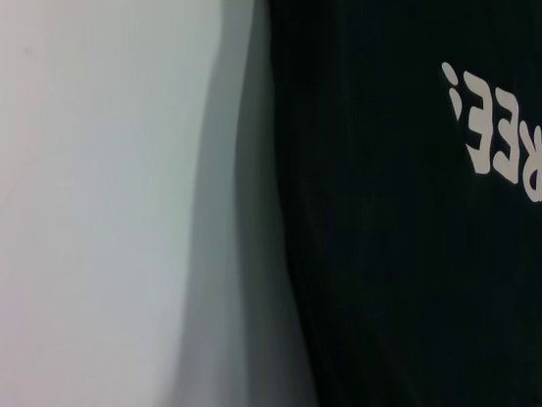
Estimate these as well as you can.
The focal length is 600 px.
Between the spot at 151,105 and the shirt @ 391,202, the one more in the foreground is the spot at 151,105.
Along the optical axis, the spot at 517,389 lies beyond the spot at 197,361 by 14.2 cm.
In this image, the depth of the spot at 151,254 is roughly 16.5 cm.
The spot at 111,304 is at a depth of 15.4 cm.
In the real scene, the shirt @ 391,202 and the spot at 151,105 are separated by 11.2 cm, point to point.
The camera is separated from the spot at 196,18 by 18.8 cm.
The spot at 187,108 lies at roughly 18.0 cm from the camera.
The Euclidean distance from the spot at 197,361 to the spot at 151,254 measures 3.4 cm.
